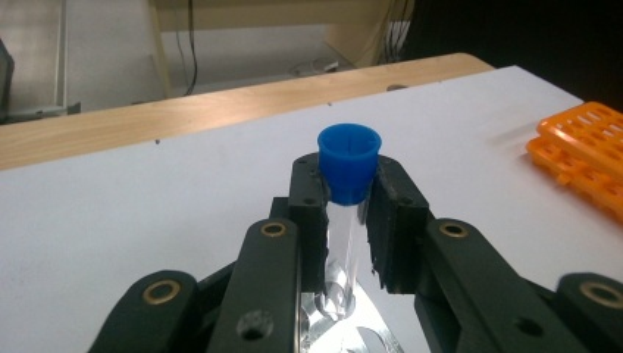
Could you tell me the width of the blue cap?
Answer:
1.7 centimetres
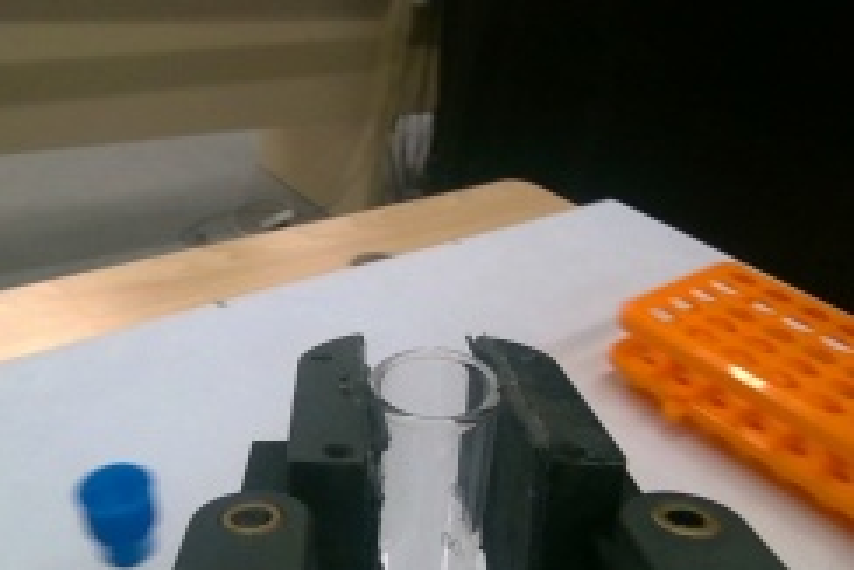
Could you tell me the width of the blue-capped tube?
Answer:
1.4 centimetres
